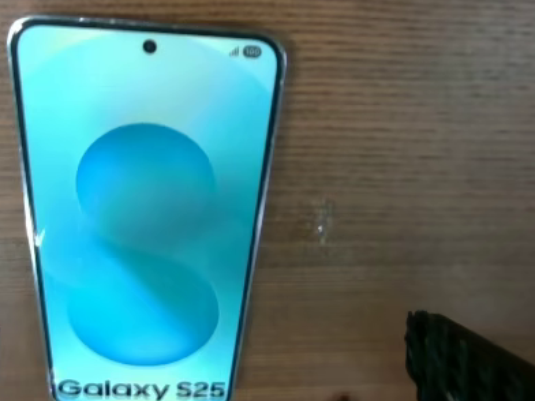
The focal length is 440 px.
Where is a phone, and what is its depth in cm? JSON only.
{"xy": [146, 98], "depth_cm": 12.1}
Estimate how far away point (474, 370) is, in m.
0.075
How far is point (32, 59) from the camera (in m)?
0.114
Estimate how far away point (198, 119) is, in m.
0.125
